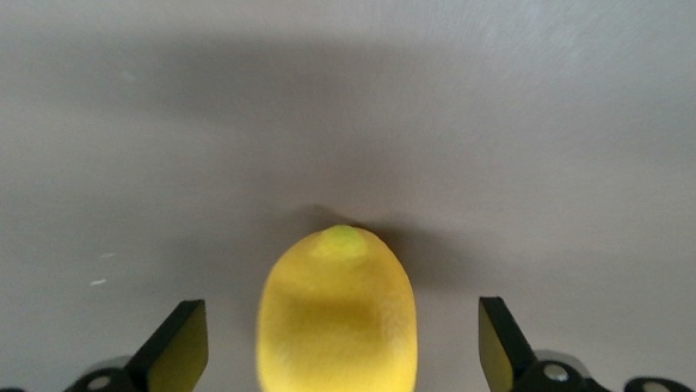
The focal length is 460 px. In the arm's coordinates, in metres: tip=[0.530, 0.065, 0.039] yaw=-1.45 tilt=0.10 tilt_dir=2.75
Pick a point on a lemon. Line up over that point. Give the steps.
Lemon: at (337, 338)
Going straight down, the gripper lands at: (342, 306)
Gap right in the image ≈ -0.001 m
Gap up in the image ≈ -0.007 m
Image right, in the arm's axes = (cos(yaw), sin(yaw)) = (cos(-1.45), sin(-1.45)) = (0.121, -0.993)
Image up, in the arm's axes = (-sin(yaw), cos(yaw)) = (0.993, 0.121)
Move = gap right × image right + gap up × image up = -0.001 × (0.121, -0.993) + (-0.007) × (0.993, 0.121) = (-0.007, 0.000) m
Target = tip + move = (0.530, 0.065) + (-0.007, 0.000) = (0.523, 0.065) m
Length of the move = √((-0.007)² + 0.000²) = 0.007 m
Lined up to begin with (within 0.02 m)? 0.007 < 0.02, so yes
